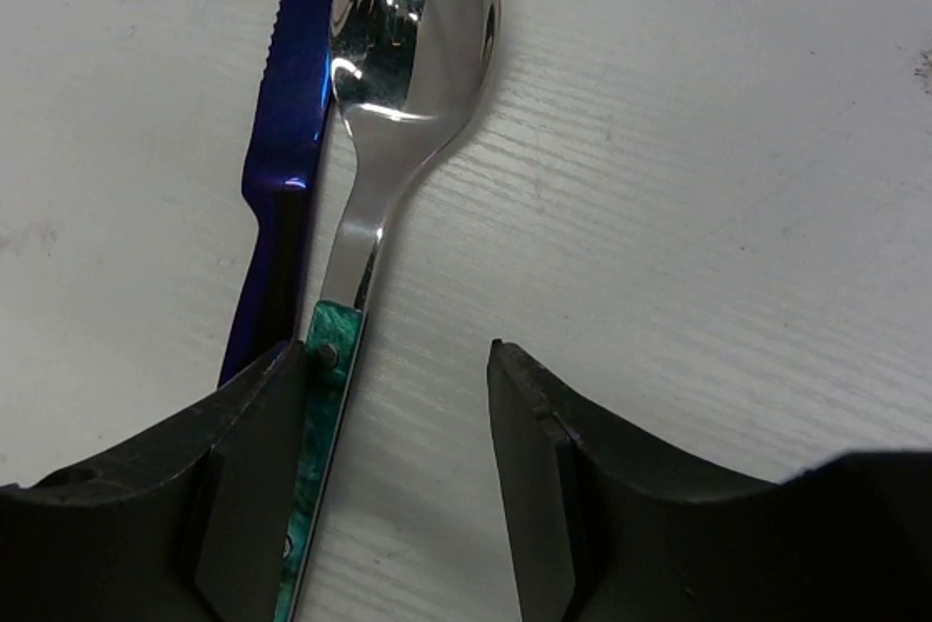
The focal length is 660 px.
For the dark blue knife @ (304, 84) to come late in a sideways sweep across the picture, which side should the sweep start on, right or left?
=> right
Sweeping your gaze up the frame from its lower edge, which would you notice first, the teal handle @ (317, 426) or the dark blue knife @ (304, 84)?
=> the teal handle
